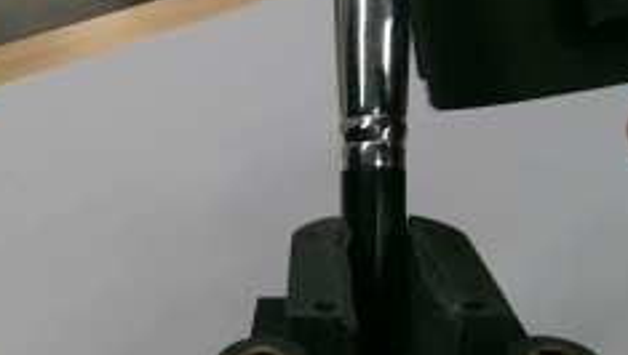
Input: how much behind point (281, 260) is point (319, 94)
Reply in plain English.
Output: The range offset of point (319, 94) beyond point (281, 260) is 11.2 cm.
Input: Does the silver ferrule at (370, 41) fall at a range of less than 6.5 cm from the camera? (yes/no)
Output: No
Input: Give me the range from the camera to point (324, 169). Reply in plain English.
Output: The distance from the camera to point (324, 169) comes out to 33.0 cm.
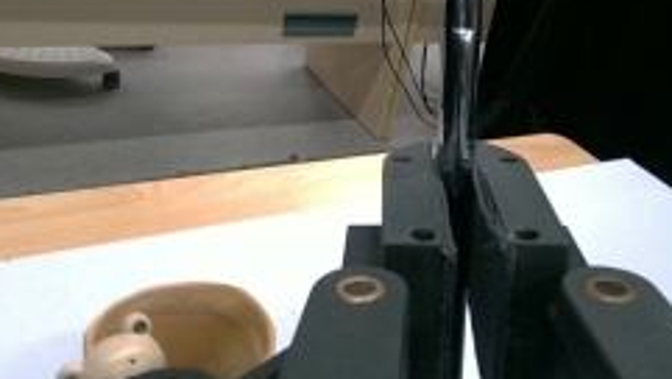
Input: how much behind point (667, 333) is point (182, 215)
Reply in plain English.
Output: The range offset of point (182, 215) beyond point (667, 333) is 42.4 cm.
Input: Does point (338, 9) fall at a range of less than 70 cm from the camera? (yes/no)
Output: No
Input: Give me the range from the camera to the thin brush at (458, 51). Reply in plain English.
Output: The distance from the camera to the thin brush at (458, 51) comes out to 9.3 cm.
